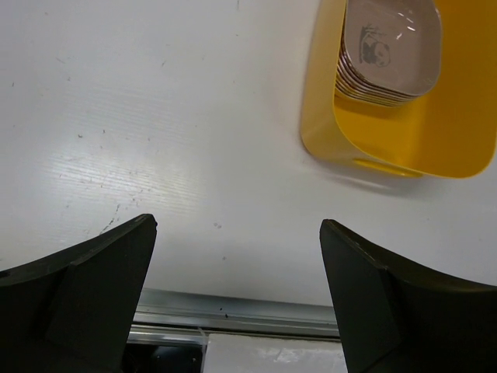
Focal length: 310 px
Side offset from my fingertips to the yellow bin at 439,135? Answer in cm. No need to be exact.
Right by 26 centimeters.
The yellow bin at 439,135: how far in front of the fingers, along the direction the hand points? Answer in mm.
About 236 millimeters.
